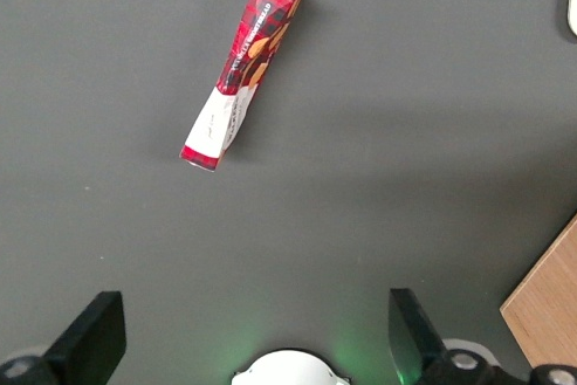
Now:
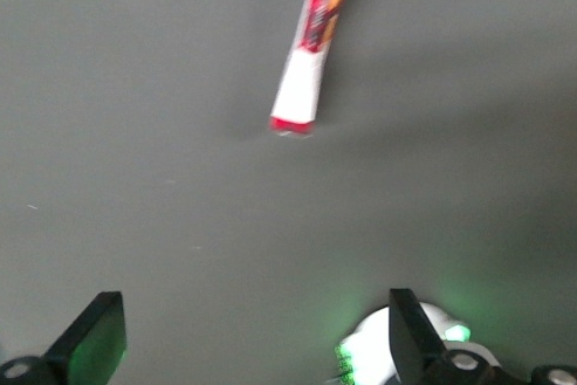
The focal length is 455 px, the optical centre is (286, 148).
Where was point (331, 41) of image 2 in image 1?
[258, 85]
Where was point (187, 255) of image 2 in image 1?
[91, 264]
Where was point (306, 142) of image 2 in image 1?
[220, 176]
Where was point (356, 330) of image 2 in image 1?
[248, 369]
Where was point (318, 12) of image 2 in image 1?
[237, 58]
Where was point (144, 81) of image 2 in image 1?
[77, 87]
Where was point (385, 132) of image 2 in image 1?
[300, 180]
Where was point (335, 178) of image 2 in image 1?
[246, 215]
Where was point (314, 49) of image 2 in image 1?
[226, 92]
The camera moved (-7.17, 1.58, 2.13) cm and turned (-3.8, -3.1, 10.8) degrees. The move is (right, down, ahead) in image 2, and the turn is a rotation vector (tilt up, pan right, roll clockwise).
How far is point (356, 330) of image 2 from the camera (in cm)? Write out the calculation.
In image 1: (248, 369)
Lens distortion: small
Without the rotation = (248, 369) rotated by (3.8, 3.1, -10.8) degrees = (311, 334)
Parallax in x = 311 - 356 = -45 px
Pixels from centre = 311 - 286 = 25 px
Depth = (focal length · move right - pixels from centre · move ahead) / parallax = (455 · (-7.17) - 25 · 2.13) / (-45) = (-3262.35 - 53.25) / (-45) = -3315.6 / (-45) = 73.7 cm
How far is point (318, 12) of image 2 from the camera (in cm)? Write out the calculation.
In image 1: (237, 58)
Lens distortion: small
Without the rotation = (237, 58) rotated by (3.8, 3.1, -10.8) degrees = (242, 36)
Parallax in x = 242 - 318 = -76 px
Pixels from centre = 242 - 286 = -44 px
Depth = (focal length · move right - pixels from centre · move ahead) / parallax = (455 · (-7.17) - (-44) · 2.13) / (-76) = (-3262.35 - (-93.72)) / (-76) = -3168.63 / (-76) = 41.7 cm
